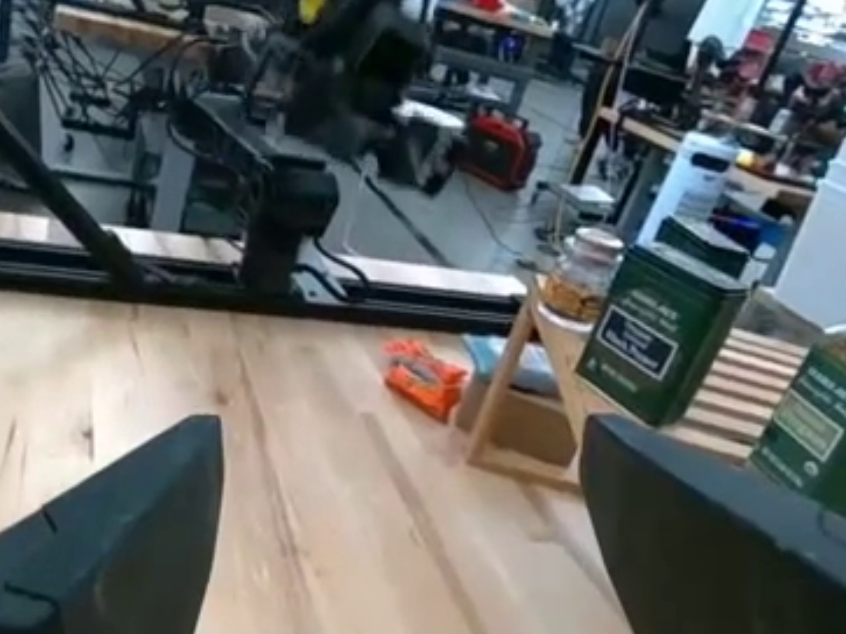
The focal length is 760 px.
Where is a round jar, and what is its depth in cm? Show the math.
Pixel: (576, 285)
Opposite edges: (560, 323), (601, 229)
Size in the image = √((601 − 560)² + (323 − 229)²) = 103 px
Real size ≈ 6.4 cm
Distance = focal length × real size ÷ size in the image = 760 × 6.4 ÷ 103 = 47.2 cm
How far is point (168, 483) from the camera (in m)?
0.08
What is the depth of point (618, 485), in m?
0.10
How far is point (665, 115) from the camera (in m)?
3.82
